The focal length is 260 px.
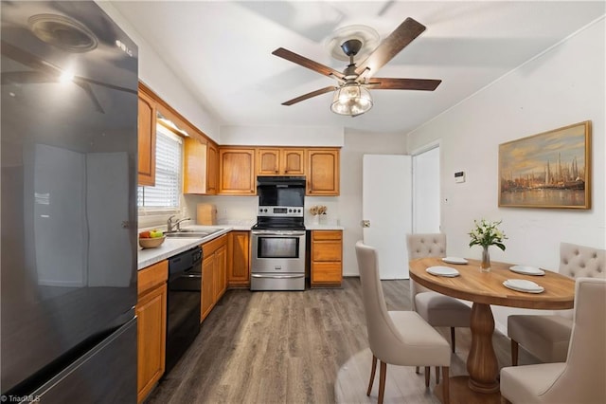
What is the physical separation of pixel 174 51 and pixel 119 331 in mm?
2070

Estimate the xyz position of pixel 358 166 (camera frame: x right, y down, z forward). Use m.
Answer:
(0.99, -0.63, 4.57)

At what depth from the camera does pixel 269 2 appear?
157cm

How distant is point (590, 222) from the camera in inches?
70.9

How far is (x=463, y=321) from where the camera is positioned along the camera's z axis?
199 cm

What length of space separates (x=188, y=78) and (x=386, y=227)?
349 cm

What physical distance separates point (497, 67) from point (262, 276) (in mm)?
3555

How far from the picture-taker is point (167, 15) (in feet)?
5.54

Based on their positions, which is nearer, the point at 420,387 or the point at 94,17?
the point at 94,17

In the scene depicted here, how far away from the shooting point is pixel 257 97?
2959mm

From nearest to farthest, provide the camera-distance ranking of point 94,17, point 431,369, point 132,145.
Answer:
point 94,17
point 132,145
point 431,369

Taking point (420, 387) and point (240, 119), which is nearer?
point (420, 387)

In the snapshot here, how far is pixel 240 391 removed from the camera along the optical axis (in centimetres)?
176

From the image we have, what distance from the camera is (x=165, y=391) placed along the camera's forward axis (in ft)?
5.74

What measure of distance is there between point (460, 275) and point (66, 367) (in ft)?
6.60

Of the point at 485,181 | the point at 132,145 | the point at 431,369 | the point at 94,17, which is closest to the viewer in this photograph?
the point at 94,17

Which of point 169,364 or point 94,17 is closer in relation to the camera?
point 94,17

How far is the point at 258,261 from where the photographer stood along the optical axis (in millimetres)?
3717

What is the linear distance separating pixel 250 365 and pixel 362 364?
35.1 inches

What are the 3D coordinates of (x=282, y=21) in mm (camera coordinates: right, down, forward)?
(-136, -1208, 1719)

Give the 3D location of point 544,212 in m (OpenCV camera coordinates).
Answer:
(2.00, 0.09, 2.12)

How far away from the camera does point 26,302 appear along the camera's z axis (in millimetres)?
628

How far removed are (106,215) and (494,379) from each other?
246cm
